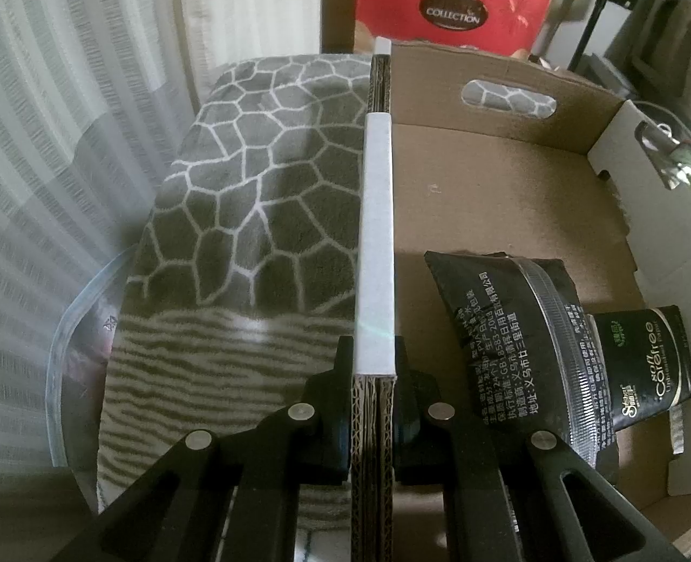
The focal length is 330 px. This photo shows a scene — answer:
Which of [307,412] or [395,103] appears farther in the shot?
[395,103]

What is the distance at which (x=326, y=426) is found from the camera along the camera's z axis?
0.247ft

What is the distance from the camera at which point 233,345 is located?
0.452ft

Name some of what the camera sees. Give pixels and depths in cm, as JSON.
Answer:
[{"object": "grey patterned blanket", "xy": [259, 196], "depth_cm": 17.3}, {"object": "open cardboard box", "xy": [507, 196], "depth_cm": 17.1}, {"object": "black packet", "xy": [523, 347], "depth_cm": 9.3}, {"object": "dark Carefree pack", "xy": [648, 363], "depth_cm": 9.5}]

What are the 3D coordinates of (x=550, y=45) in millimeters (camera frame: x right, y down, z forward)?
(654, -764, 722)

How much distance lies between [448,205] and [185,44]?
0.260 metres

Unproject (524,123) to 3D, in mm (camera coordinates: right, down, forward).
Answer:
(119, -105, 181)

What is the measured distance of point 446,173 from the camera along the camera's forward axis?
17.7cm

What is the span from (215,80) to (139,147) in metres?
0.116

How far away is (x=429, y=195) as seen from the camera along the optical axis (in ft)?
0.557

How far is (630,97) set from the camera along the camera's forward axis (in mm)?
549

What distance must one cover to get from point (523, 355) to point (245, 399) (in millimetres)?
107

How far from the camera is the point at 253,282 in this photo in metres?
0.151

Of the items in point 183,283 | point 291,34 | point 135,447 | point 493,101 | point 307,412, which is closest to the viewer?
point 307,412

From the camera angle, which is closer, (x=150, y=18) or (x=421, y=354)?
(x=421, y=354)

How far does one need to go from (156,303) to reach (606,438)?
198 mm

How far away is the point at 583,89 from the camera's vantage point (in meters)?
0.146

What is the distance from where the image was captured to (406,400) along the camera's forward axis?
0.083 m
